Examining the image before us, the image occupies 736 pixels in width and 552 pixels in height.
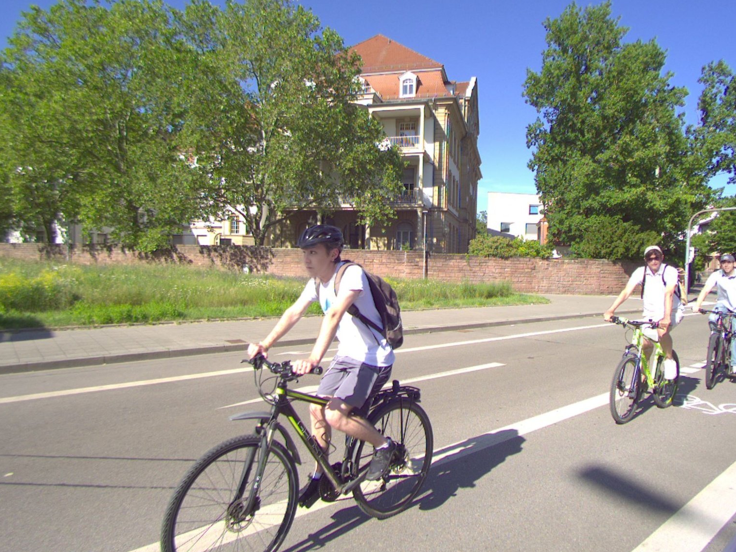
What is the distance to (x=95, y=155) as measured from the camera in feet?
118

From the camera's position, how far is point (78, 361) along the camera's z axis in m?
7.67

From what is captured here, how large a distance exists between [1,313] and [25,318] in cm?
41

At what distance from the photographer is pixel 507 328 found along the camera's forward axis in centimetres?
1349

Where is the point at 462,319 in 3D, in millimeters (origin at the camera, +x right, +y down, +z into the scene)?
(2806, 1234, 14200)

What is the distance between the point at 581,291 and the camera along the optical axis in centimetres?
3059

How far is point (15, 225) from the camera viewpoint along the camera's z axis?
2155 inches

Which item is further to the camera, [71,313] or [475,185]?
[475,185]

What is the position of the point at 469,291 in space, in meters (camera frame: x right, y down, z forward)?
(4.45, 0.65, 20.90)

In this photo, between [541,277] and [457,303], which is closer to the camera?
[457,303]

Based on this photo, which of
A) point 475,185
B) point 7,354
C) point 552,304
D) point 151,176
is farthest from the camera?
point 475,185

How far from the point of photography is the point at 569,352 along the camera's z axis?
9.31 m

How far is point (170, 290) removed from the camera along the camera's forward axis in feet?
44.6

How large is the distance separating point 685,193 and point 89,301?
32024 mm

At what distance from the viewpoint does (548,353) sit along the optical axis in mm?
9094

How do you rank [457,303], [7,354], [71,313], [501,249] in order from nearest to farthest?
[7,354]
[71,313]
[457,303]
[501,249]

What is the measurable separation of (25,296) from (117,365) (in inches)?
208

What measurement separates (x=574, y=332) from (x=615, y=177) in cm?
2610

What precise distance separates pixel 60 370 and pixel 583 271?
29746 mm

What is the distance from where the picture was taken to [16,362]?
723 centimetres

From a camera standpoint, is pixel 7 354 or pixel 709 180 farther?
pixel 709 180

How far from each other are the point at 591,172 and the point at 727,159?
25.7ft

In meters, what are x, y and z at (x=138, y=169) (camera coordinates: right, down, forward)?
(-13.44, -6.00, 28.73)
